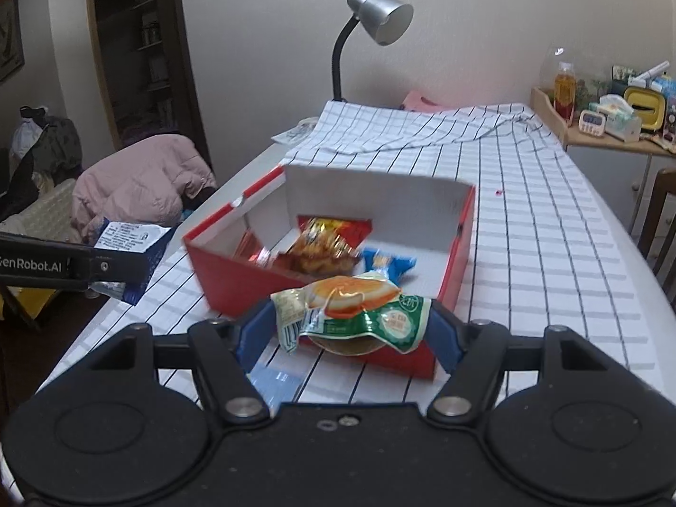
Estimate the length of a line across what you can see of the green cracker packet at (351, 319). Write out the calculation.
True span ≈ 3.1 cm
Opposite edges: (350, 276), (353, 355)
Span in the image = √((353 - 350)² + (355 - 276)²) = 79 px
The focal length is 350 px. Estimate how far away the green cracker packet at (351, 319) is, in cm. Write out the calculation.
Depth = focal length × true span / span in the image = 350 × 3.1 / 79 = 13.7 cm
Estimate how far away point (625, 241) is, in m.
0.44
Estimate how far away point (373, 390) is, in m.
0.30
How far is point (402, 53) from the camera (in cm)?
106.7
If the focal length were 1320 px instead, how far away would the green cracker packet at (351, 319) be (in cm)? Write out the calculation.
Depth = focal length × true span / span in the image = 1320 × 3.1 / 79 = 51.8 cm
